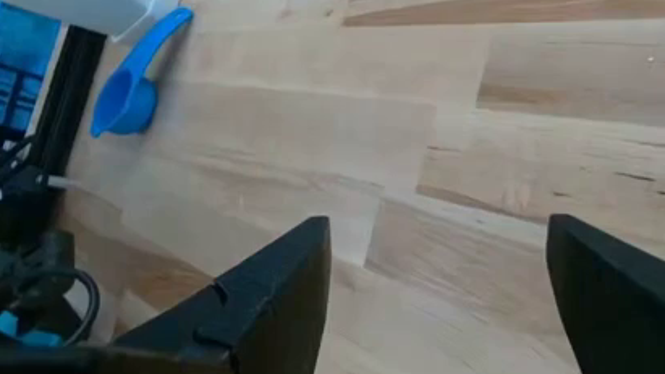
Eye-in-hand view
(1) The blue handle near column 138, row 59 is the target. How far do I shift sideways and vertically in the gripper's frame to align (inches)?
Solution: Left: 9.3 inches and down: 1.3 inches
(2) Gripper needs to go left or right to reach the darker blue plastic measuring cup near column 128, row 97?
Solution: Left
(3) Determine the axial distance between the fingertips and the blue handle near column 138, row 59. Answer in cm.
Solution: 36.7 centimetres
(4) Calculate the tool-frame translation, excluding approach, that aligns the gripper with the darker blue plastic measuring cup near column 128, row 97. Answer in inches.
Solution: Left: 9.5 inches and down: 2.5 inches
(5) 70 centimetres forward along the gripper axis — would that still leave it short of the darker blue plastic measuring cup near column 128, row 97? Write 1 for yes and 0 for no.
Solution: 0
